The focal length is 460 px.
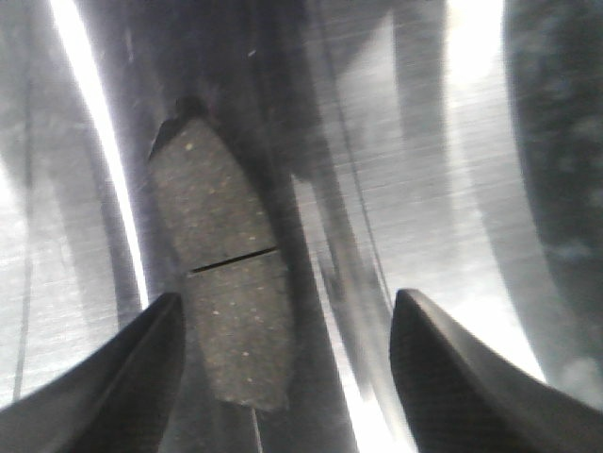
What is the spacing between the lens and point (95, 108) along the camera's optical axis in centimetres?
16.4

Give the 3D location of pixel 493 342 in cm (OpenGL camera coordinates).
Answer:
(8.3, -5.6, -19.1)

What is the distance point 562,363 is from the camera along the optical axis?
19.6cm

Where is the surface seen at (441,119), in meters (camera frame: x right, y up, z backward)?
(0.059, 0.033, -0.180)

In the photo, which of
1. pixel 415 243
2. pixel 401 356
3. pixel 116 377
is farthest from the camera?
pixel 415 243

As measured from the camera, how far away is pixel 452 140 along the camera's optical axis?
0.181 metres

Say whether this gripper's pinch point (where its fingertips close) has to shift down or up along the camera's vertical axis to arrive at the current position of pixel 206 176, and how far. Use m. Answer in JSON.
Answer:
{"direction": "up", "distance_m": 0.040}

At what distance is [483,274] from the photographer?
0.188m

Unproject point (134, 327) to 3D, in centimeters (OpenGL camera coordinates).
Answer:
(-3.2, -2.5, -9.6)

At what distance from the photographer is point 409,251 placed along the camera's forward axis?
0.183m

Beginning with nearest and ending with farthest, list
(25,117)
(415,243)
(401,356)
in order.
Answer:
(401,356) < (25,117) < (415,243)

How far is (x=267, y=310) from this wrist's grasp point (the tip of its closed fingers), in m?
0.049

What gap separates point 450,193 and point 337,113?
0.055 metres

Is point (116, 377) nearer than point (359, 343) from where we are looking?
Yes

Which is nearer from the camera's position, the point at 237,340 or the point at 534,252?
the point at 237,340

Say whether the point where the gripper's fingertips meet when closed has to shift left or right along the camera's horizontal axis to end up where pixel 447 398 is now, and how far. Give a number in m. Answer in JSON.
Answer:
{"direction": "right", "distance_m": 0.029}

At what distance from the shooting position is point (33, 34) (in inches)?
6.31

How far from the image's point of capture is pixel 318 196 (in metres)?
0.176

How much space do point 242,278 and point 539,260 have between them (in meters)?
0.121

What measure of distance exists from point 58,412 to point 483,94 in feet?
0.569

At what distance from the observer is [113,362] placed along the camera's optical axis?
82mm

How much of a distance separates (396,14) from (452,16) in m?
0.022

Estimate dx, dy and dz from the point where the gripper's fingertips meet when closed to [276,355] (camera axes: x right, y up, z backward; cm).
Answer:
(-0.5, -2.5, -5.1)

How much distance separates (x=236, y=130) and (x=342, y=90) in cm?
4.3

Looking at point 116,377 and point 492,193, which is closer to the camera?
point 116,377

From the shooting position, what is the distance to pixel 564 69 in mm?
185

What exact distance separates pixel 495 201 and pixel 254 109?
0.333ft
